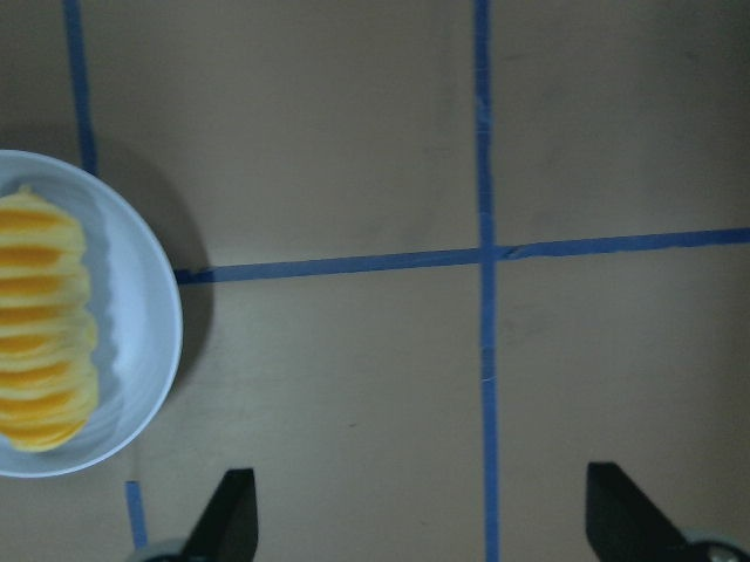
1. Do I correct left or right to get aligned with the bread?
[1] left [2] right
[1]
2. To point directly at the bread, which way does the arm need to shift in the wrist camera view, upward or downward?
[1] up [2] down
[1]
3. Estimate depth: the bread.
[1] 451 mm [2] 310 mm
[2]
